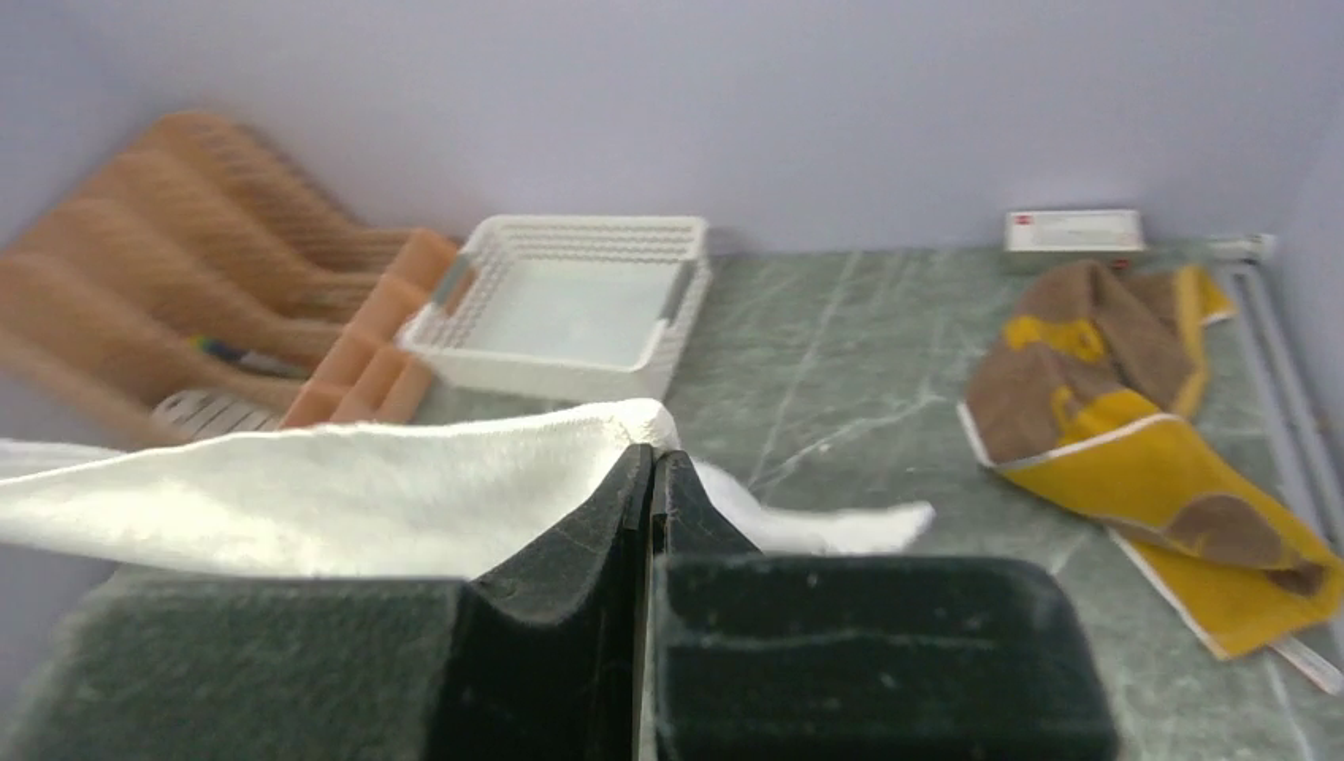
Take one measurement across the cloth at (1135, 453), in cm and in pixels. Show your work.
Physical size ~ 32.9 cm
Opposite edges: (1056, 270), (1224, 657)
Size in the image = sqrt((1224 - 1056)**2 + (657 - 270)**2) = 422 px
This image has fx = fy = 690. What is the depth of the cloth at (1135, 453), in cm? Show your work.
Depth = focal length * physical size / size in the image = 690 * 32.9 / 422 = 53.8 cm
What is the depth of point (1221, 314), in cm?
58.9
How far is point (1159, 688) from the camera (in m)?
0.448
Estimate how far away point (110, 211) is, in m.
0.713
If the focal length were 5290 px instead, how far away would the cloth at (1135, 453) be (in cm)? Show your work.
Depth = focal length * physical size / size in the image = 5290 * 32.9 / 422 = 412.4 cm
